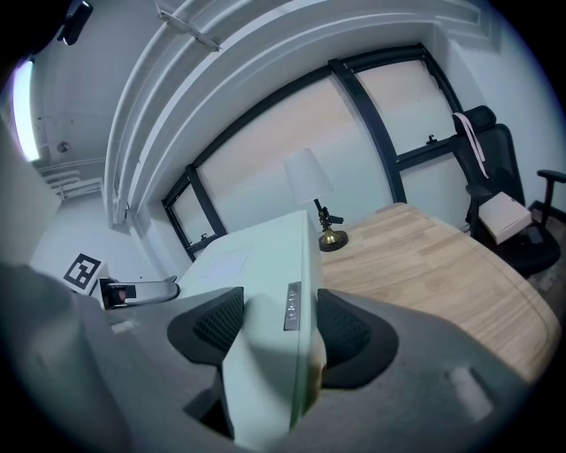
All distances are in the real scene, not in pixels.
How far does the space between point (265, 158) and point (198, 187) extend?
0.808 metres

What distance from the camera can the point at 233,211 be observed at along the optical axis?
4.214ft

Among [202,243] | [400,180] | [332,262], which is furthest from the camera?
[202,243]

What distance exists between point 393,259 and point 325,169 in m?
0.789

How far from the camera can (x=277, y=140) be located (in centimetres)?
93.8

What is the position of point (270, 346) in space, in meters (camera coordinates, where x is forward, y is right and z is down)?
(0.069, -0.008, 0.079)

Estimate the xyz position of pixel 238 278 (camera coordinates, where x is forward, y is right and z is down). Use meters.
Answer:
(0.125, -0.044, 0.054)

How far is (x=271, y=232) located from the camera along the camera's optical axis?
0.525ft

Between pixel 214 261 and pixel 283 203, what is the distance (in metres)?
0.962

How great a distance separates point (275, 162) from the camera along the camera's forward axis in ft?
3.284

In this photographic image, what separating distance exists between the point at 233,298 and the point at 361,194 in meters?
1.034

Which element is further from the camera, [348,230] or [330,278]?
[348,230]

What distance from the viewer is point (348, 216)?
955 mm

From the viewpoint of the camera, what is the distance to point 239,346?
7.6 cm

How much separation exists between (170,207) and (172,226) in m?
0.289

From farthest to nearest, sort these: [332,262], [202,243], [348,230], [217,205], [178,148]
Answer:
[202,243]
[217,205]
[178,148]
[348,230]
[332,262]

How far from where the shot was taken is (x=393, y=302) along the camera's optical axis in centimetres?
18.8

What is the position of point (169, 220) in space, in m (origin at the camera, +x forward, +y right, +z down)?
(1.635, -1.661, -0.053)

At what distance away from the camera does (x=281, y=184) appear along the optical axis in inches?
41.06

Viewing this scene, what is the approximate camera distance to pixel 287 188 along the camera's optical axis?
1035 millimetres

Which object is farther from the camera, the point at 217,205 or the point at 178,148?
the point at 217,205

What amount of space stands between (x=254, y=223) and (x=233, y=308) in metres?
1.190

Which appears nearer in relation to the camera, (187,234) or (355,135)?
(355,135)
